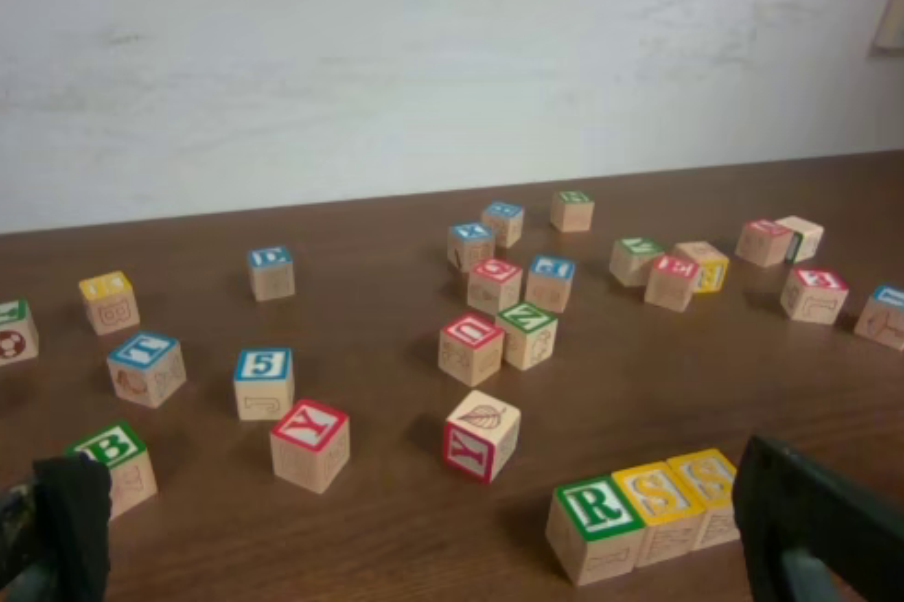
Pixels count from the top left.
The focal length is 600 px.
Query: Check whether the width of the blue-lettered cube at (262, 380) is under 1 cm.
Result: no
Query: Range to the yellow-faced cube at (704, 470) in centimetres? No need to be exact.
Result: 29 cm
